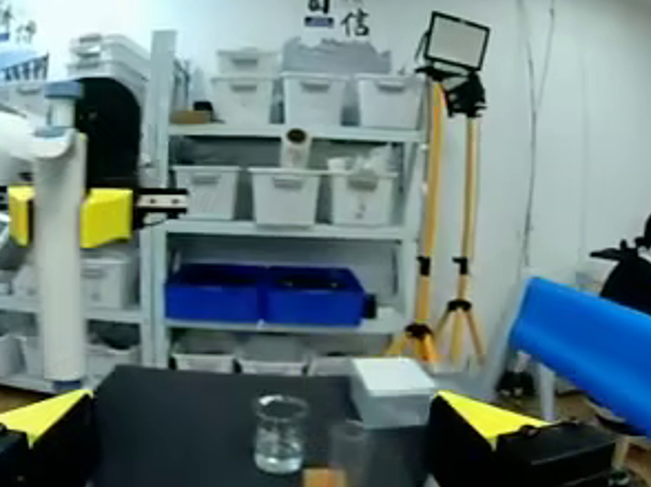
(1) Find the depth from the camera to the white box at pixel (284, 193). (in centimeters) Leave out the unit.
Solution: 186.6
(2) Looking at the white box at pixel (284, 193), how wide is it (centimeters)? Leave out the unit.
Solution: 25.8
